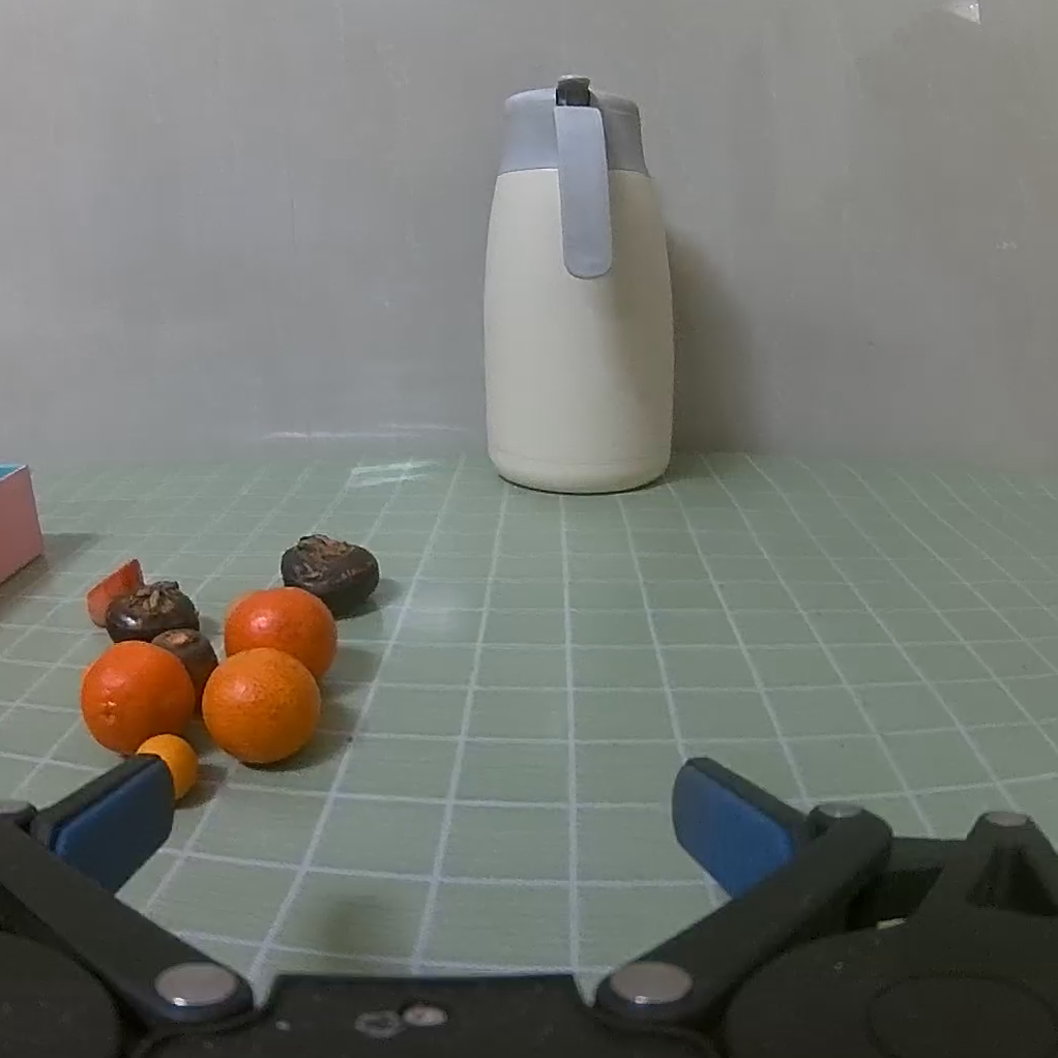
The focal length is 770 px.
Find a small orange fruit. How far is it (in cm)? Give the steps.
Location: (264, 693)
Edges: (261, 647), (261, 764)
Size in pixels = 764 - 647 = 117 px
Physical size ≈ 3.9 cm
Distance from the camera = focal length * physical size / size in pixels = 770 * 3.9 / 117 = 25.7 cm
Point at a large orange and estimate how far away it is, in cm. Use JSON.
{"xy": [137, 688], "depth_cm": 24.2}
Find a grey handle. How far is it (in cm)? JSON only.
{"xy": [580, 133], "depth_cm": 38.1}
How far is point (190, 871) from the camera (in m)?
0.20
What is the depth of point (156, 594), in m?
0.32
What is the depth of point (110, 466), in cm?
65.1
